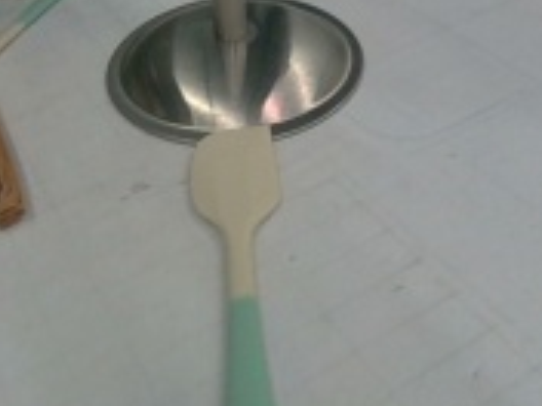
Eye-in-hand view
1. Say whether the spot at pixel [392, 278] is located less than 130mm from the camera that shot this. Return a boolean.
false
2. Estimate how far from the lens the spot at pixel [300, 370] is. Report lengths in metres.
0.246m
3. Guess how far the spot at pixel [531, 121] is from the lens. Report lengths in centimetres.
33.7cm
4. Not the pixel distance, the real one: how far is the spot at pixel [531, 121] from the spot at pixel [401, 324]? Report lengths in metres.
0.139m
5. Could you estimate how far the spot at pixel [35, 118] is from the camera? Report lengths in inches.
14.0in
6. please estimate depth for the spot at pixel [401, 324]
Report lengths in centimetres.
25.9cm
